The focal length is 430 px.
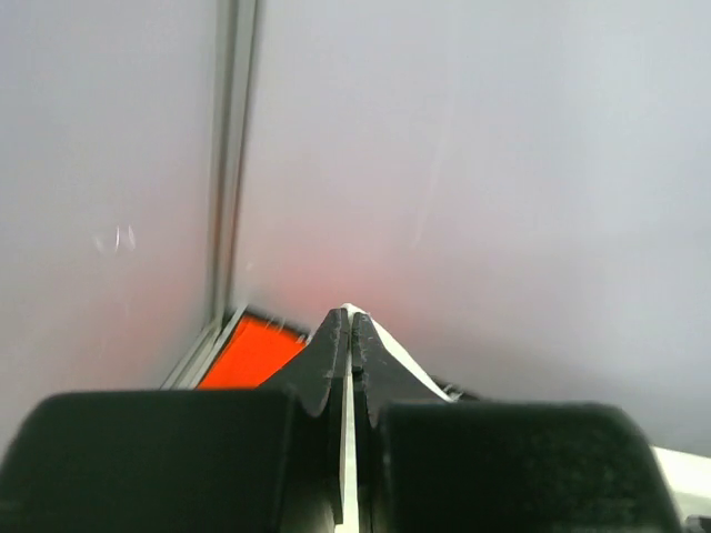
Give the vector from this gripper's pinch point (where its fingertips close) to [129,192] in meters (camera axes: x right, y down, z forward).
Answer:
(-0.183, -0.082, 0.199)

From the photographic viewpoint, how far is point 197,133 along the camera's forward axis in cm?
41.8

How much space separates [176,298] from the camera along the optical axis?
512 millimetres

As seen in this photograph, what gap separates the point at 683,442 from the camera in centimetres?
62.3

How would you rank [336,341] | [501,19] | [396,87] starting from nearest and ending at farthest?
[336,341]
[501,19]
[396,87]

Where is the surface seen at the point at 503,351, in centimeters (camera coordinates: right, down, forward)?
(20.3, 11.2, 59.7)

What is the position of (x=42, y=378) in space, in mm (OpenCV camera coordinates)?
(-241, 83, 329)

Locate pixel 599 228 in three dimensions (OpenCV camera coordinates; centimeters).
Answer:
(25.3, -4.4, 44.9)

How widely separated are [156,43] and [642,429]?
0.759 metres

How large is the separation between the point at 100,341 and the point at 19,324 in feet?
0.347

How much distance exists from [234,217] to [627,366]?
1.789 feet

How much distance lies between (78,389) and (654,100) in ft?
1.851

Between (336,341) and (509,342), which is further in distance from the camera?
(509,342)

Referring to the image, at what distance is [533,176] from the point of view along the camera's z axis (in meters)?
0.433

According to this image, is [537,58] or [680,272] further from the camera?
[680,272]

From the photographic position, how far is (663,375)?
21.78 inches

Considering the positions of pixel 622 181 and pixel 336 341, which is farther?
pixel 622 181

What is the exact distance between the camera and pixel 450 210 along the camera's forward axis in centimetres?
48.0

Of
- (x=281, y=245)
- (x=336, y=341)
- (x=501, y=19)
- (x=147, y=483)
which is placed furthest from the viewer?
(x=281, y=245)

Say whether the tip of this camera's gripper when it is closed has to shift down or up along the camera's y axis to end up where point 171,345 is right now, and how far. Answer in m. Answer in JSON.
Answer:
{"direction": "down", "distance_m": 0.078}

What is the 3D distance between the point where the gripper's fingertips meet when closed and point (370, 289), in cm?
43.8

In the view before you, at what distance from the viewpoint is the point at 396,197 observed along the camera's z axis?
0.487 metres

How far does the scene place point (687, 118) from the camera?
0.369 meters

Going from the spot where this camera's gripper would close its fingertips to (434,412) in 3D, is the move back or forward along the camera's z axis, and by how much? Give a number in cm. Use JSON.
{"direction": "back", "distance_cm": 11.6}

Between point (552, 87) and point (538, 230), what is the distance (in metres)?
0.150

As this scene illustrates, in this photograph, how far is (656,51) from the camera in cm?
34.7

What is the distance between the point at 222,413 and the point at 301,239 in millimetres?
534
